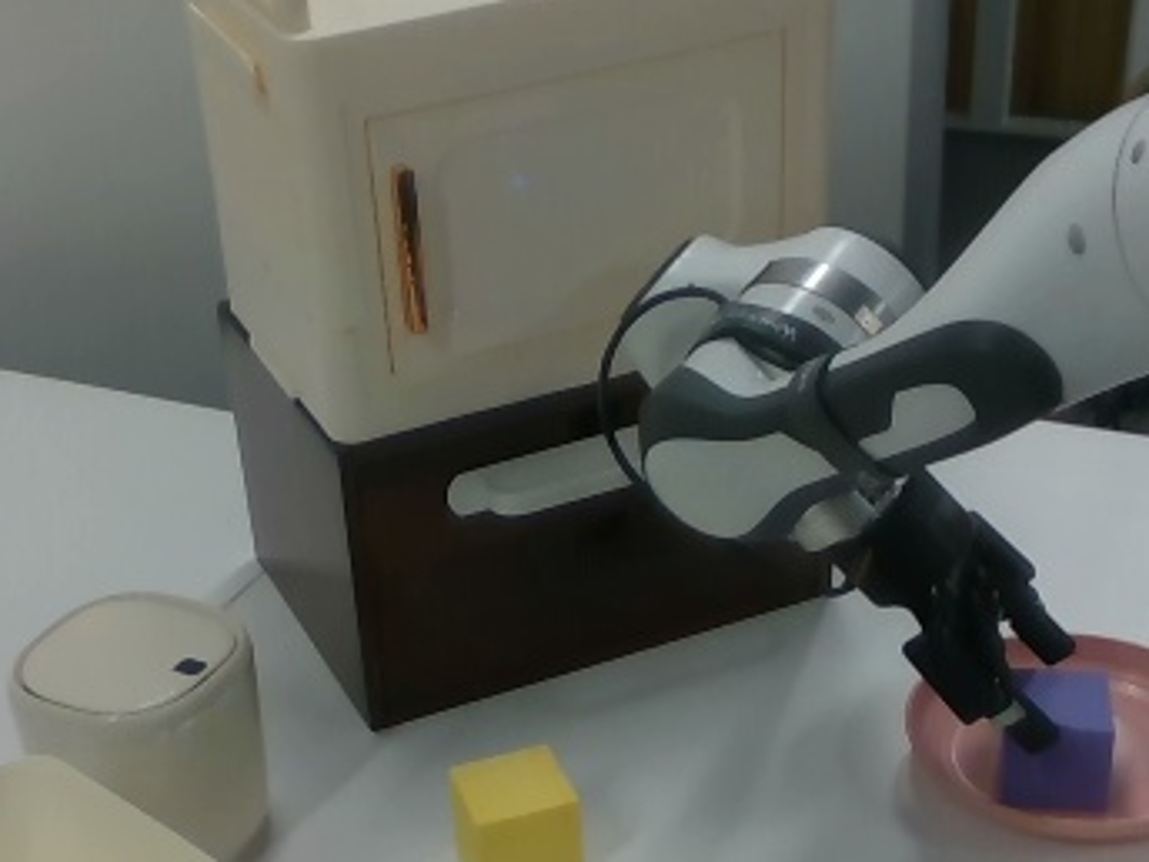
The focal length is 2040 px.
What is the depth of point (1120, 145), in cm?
81.7
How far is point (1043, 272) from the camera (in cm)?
84.2
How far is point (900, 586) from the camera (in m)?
1.147
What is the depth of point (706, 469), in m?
1.000
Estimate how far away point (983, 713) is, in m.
1.131
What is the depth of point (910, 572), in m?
1.142
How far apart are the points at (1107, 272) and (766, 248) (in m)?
0.278
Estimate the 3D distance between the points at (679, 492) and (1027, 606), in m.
0.311
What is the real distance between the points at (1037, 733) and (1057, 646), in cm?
10.0
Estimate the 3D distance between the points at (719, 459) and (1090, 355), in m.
0.199
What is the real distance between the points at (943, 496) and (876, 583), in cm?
6.2
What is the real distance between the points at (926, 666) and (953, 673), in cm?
1.5
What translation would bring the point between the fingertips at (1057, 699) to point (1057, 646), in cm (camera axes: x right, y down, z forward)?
0.9, -3.1, 3.0
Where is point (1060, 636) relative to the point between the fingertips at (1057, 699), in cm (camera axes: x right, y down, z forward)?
1.0, -3.7, 2.6
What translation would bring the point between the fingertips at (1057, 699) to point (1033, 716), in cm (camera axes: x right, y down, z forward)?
-2.7, 0.7, -4.7
